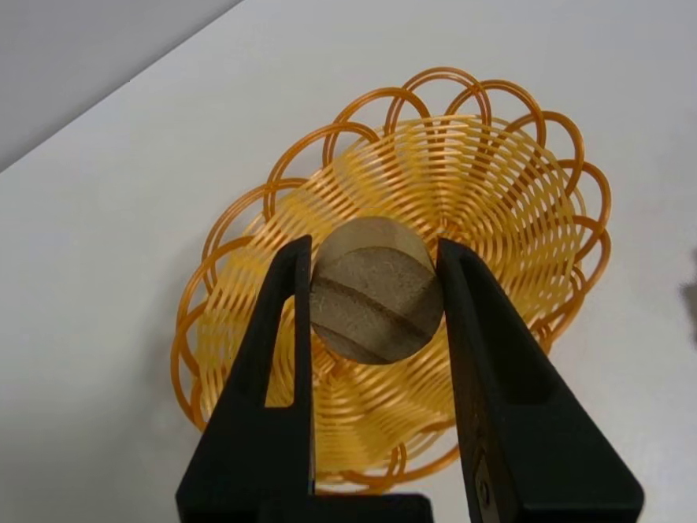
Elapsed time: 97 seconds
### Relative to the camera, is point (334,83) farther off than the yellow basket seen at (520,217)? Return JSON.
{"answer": true}

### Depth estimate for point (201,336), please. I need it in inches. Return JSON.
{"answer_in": 7}

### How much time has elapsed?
97 seconds

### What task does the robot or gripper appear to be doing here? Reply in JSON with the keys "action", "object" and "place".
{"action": "holding an object over a container, probably to place it or having just picked it up", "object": "round wooden-looking piece", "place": "woven basket"}

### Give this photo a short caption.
Gripper holding a wooden piece above a woven basket

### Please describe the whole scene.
Two black gripper fingers hold a round, wooden-looking piece above a yellow woven basket with a looped orange-brown rim. The basket sits on a plain, pale surface. A small dark patch shows at the right edge of the view.

